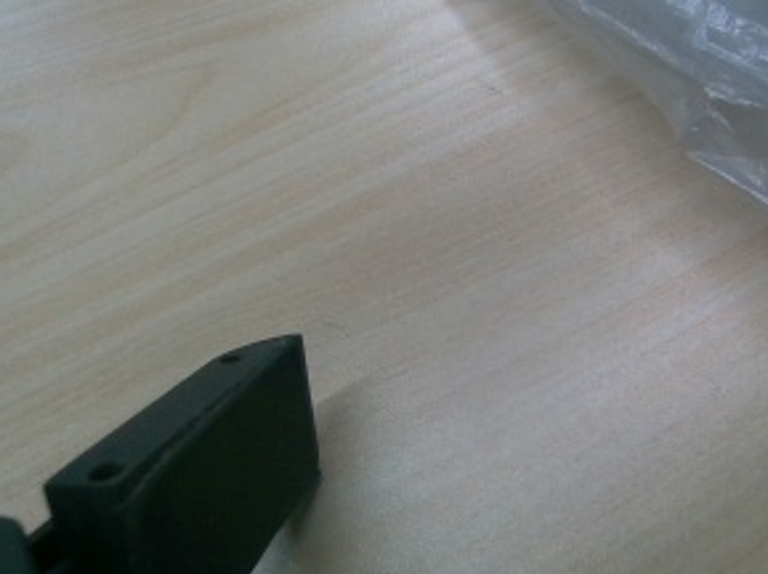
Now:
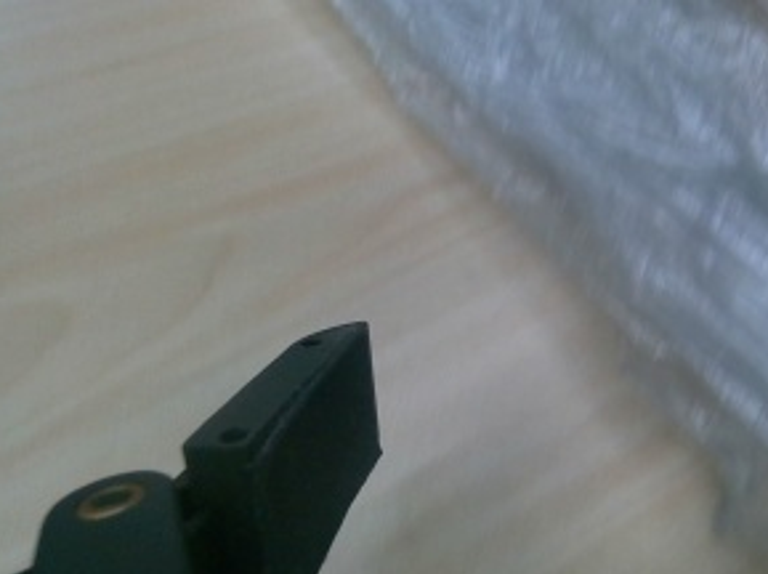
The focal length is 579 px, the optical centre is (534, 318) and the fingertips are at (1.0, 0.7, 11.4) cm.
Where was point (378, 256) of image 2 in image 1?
[378, 76]
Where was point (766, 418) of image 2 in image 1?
out of view
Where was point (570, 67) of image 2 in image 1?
out of view
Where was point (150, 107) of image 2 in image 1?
out of view
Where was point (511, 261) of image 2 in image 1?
[536, 74]
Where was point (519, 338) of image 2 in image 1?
[548, 151]
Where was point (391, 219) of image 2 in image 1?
[395, 40]
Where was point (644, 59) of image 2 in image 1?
out of view
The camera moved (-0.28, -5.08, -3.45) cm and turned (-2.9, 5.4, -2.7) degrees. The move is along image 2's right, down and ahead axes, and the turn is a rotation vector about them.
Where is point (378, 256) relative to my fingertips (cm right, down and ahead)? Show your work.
In image 1: (378, 76)
Lens distortion: small
With the camera's turn undone = (378, 76) rotated by (2.9, -5.4, 2.7) degrees = (326, 24)
Disparity in y = 24 - 256 = -232 px
Pixels from centre = 24 - 318 = -294 px
Depth = (focal length × move down - pixels from centre × move ahead) / disparity = (579 × (-5.08) - (-294) × (-3.45)) / (-232) = (-2941.32 - 1014.3) / (-232) = -3955.62 / (-232) = 17.1 cm
Right of the camera = (x - centre x) × depth / focal length = (378 - 534) × 17.1 / 579 = -4.6 cm
Down from the camera = (y - centre y) × depth / focal length = (256 - 318) × 17.1 / 579 = -1.8 cm
Offset = (right, down, depth) - fingertips = (-4.6, -1.8, 17.1) - (1.0, 0.7, 11.4) = (-5.6, -2.5, 5.7) cm
Would closing now pinch that exact spot? no
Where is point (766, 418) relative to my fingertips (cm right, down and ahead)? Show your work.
In image 1: out of view, so can't triangulate
Depth by eye ≈ 15.8 cm
Right of the camera = (x - centre x) × depth / focal length = (766 - 534) × 15.8 / 579 = 6.3 cm
Down from the camera = (y - centre y) × depth / focal length = (418 - 318) × 15.8 / 579 = 2.7 cm
Offset = (right, down, depth) - fingertips = (6.3, 2.7, 15.8) - (1.0, 0.7, 11.4) = (5.3, 2.0, 4.4) cm
Would closing now pinch that exact spot? no
